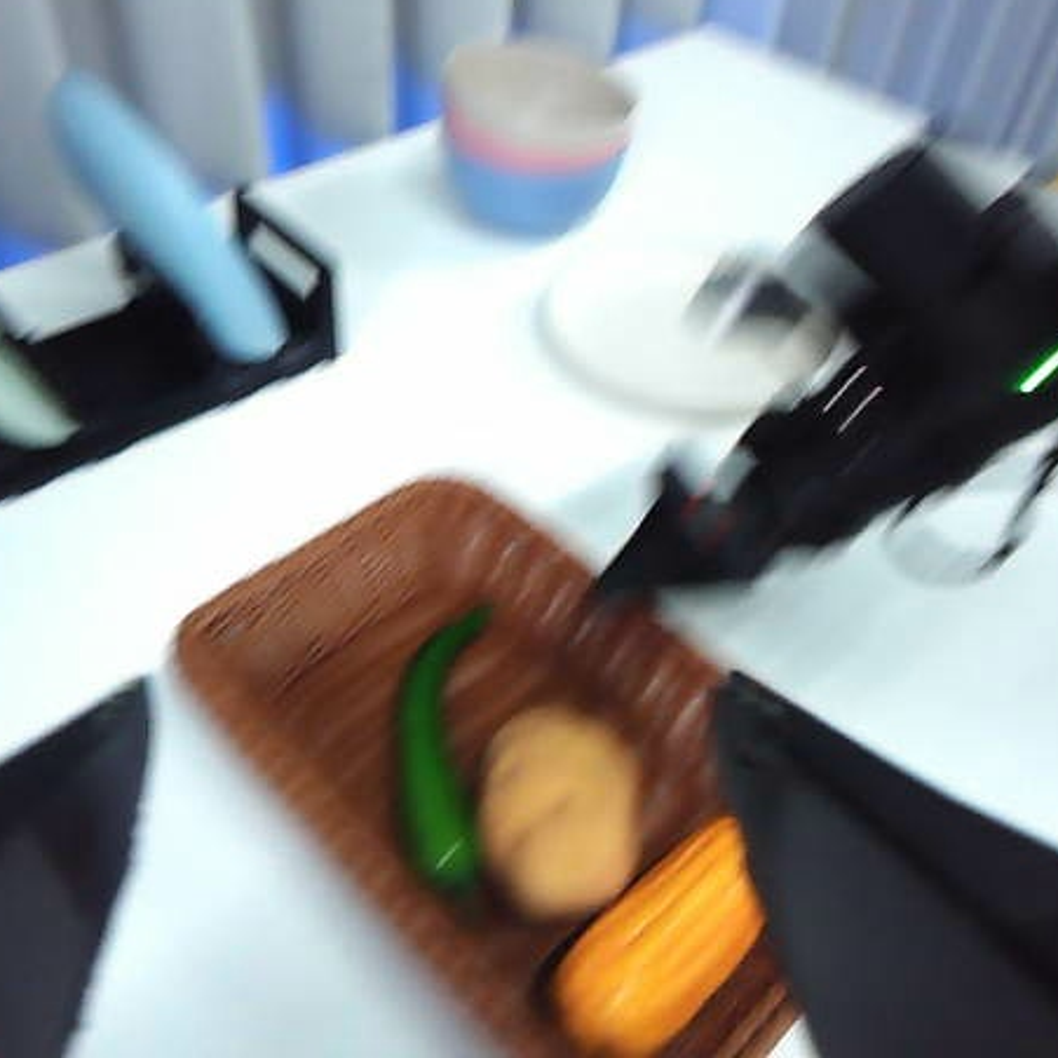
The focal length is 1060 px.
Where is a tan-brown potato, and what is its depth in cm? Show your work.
Position in the image: (564, 808)
Opposite edges: (477, 812), (641, 812)
Span in the image = 641 - 477 = 164 px
True span ≈ 7.1 cm
Distance from the camera = focal length × true span / span in the image = 1060 × 7.1 / 164 = 45.9 cm
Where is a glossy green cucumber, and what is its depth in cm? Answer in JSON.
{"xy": [435, 758], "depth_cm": 49.8}
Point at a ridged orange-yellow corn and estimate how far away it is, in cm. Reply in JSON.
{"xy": [653, 970], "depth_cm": 40.4}
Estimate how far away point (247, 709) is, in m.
0.493
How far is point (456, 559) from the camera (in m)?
0.585
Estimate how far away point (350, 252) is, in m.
0.838
